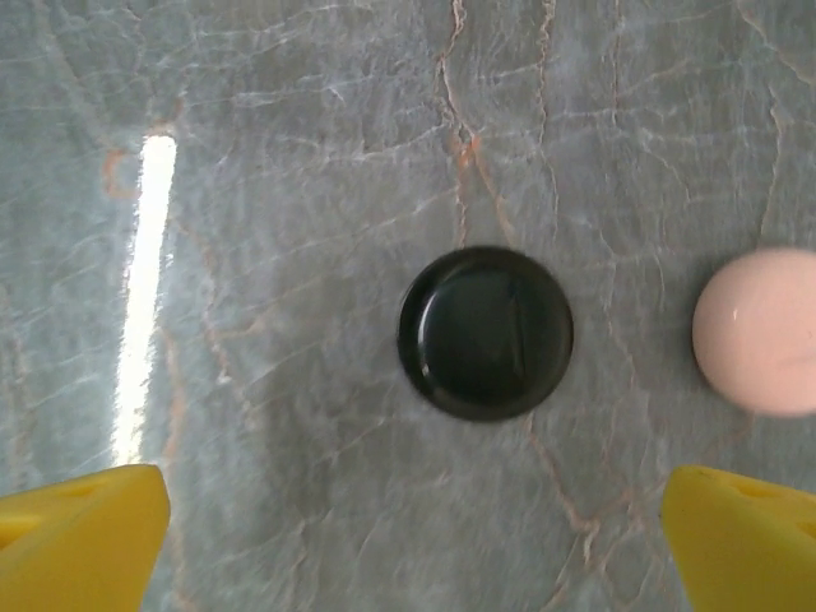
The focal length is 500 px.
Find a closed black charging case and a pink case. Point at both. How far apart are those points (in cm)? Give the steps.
Closed black charging case: at (485, 335), depth ≈ 13.7 cm
Pink case: at (759, 332), depth ≈ 13.9 cm
Difference in the image plane ≈ 7.8 cm
Depth difference = 13.9 - 13.7 = 0.2 cm
Total distance = sqrt(difference in the image plane^2 + depth difference^2) = sqrt(7.8^2 + 0.2^2) = 7.8 cm
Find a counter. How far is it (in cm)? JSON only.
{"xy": [293, 191], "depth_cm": 14.5}
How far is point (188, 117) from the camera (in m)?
0.141
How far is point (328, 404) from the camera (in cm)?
14.8
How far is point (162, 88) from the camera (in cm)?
14.0
